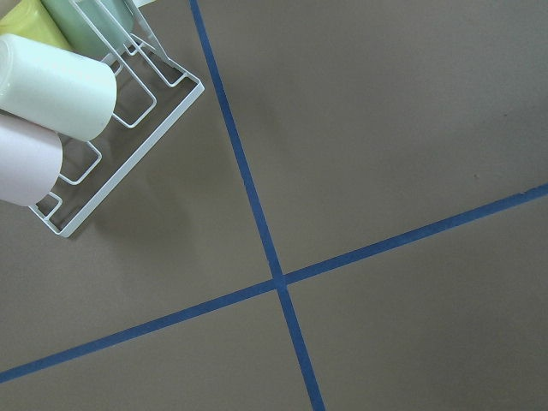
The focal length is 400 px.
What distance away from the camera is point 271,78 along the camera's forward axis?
446 mm

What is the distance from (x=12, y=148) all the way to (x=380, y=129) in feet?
1.087

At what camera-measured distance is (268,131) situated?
1.396 feet

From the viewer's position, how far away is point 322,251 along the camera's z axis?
0.374m

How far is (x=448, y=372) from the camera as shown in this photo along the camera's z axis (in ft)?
1.066

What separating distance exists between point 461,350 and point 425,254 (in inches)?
3.29

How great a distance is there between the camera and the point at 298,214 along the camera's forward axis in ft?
1.280

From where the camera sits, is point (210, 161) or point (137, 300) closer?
point (137, 300)

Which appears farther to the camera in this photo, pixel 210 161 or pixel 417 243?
pixel 210 161

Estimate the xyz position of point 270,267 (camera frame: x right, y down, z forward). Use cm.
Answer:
(-0.4, 5.7, 37.8)

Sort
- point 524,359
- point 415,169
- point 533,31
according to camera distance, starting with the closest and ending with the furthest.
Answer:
point 524,359 < point 415,169 < point 533,31

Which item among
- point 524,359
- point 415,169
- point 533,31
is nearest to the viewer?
point 524,359

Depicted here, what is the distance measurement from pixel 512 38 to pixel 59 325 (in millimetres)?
547

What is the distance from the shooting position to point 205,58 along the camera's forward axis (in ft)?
1.543

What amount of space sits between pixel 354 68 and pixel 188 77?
18.7cm

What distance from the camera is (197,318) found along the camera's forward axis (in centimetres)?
37.4

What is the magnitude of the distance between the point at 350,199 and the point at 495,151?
0.468 feet

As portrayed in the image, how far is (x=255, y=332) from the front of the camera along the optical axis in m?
0.361

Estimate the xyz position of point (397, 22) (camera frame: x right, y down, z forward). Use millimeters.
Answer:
(137, -205, 441)

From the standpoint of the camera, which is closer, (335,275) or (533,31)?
(335,275)

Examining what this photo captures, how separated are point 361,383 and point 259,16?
41.2cm

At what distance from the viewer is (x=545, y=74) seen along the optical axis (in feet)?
1.287

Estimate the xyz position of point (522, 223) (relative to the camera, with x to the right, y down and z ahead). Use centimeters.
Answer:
(22.0, 1.3, 35.2)
